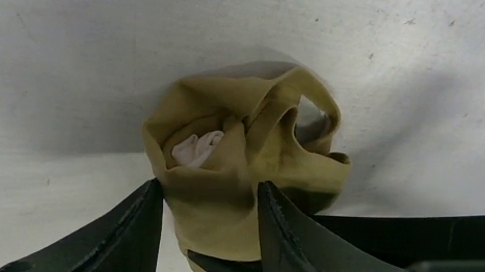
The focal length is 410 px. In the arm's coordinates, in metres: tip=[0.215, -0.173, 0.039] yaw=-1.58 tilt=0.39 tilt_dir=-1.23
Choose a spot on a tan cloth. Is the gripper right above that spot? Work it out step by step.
Tan cloth: at (210, 198)
Spot straight below the gripper: (211, 187)
Error right in the picture ≈ -0.001 m
Error up in the picture ≈ -0.002 m
Picture right, in the arm's axes = (cos(yaw), sin(yaw)) = (cos(-1.58), sin(-1.58)) = (-0.009, -1.000)
Picture up, in the arm's axes = (-sin(yaw), cos(yaw)) = (1.000, -0.009)
Move = error right × picture right + error up × picture up = -0.001 × (-0.009, -1.000) + (-0.002) × (1.000, -0.009) = (-0.002, 0.001) m
New position = tip + move = (0.215, -0.173) + (-0.002, 0.001) = (0.213, -0.172) m
Distance to move = √((-0.002)² + 0.001²) = 0.002 m
Lined up (within 0.02 m)? 0.002 < 0.02, so yes
